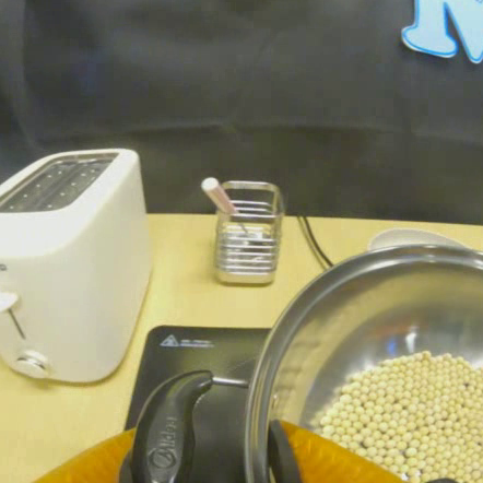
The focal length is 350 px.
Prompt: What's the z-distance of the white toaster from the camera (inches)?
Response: 8.0 inches

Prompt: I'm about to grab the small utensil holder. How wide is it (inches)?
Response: 3.1 inches

